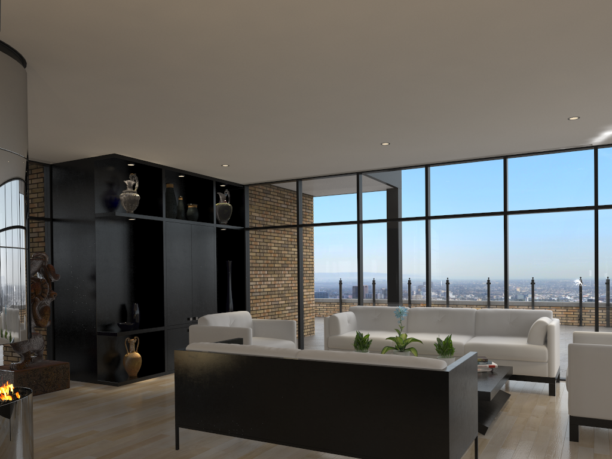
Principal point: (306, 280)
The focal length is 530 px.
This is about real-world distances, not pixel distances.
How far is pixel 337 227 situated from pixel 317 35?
15.1ft

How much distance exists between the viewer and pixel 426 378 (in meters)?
3.01

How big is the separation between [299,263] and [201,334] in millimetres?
2573

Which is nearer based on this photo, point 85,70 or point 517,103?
point 85,70

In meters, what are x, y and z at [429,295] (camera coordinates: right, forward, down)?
(1.64, 7.03, 0.21)

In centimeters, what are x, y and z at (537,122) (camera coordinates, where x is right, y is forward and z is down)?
(224, 510, -152)

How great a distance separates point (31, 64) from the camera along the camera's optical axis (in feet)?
11.7

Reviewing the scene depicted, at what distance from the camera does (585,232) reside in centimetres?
616

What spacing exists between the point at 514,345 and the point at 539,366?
12.6 inches

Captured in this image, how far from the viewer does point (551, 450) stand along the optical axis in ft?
12.6

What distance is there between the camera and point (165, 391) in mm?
5905

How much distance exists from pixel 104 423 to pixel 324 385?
239 cm

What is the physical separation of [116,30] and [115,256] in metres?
3.92

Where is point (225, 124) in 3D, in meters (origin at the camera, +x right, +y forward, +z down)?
(-0.77, 5.04, -1.48)

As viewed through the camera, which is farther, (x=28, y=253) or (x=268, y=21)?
(x=28, y=253)

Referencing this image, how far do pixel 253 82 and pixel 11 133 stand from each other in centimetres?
168

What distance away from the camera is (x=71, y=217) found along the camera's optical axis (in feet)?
21.5

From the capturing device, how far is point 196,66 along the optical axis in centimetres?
362

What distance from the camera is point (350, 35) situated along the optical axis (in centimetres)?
318

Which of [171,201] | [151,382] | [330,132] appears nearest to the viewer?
[330,132]

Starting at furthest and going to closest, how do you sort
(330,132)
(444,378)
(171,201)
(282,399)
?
1. (171,201)
2. (330,132)
3. (282,399)
4. (444,378)

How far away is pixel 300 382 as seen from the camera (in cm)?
340

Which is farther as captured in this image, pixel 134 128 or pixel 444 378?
pixel 134 128
